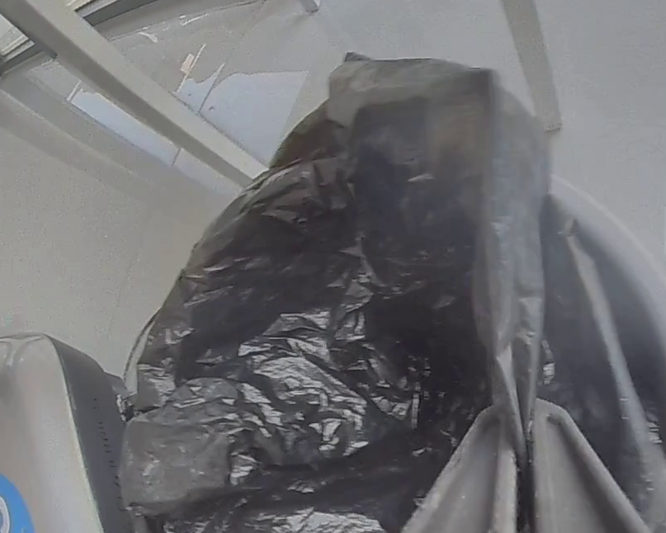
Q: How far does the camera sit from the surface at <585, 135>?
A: 34.9 centimetres.
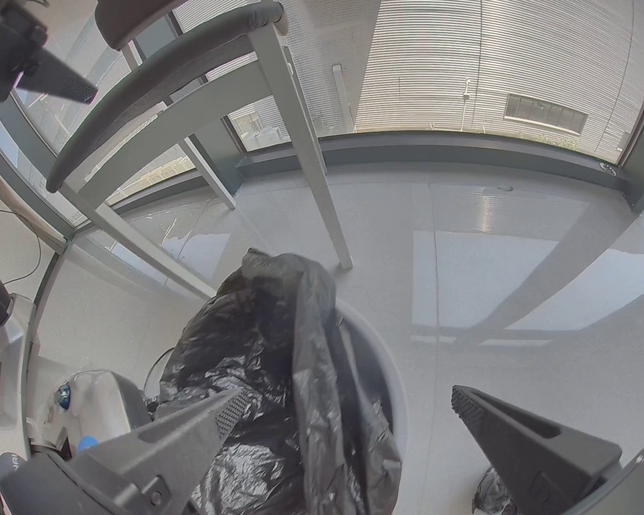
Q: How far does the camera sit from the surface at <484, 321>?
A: 32.3 centimetres.
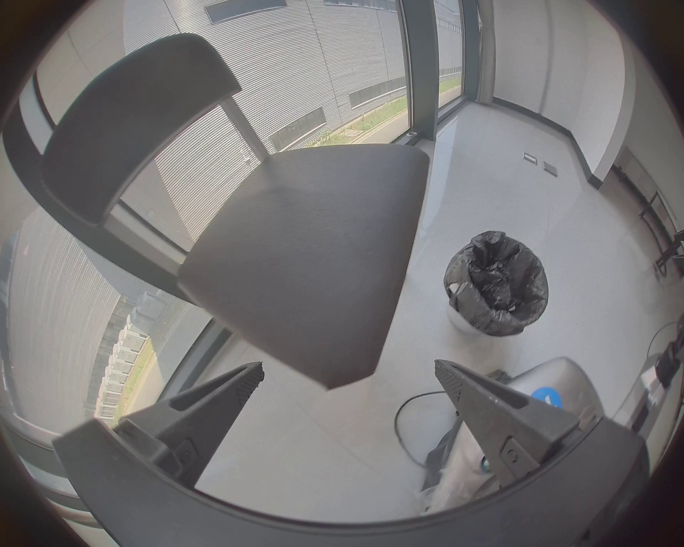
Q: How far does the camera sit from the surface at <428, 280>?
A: 61.4 centimetres.
